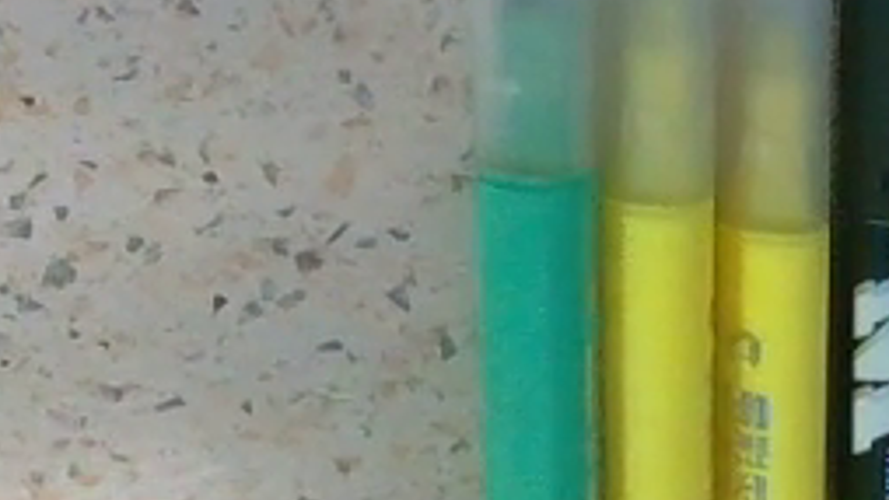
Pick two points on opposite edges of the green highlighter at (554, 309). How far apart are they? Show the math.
Actual size ~ 1.4 cm
Opposite edges: (478, 311), (597, 309)
Size in pixels = sqrt((597 - 478)**2 + (311 - 309)**2) = 119 px
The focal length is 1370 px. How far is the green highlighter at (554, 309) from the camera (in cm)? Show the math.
Distance = focal length * actual size / size in pixels = 1370 * 1.4 / 119 = 16.1 cm
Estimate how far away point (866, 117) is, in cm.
17.3
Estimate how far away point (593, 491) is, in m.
0.173
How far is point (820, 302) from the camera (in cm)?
17.5
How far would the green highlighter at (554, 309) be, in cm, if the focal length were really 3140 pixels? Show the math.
Distance = focal length * actual size / size in pixels = 3140 * 1.4 / 119 = 36.9 cm
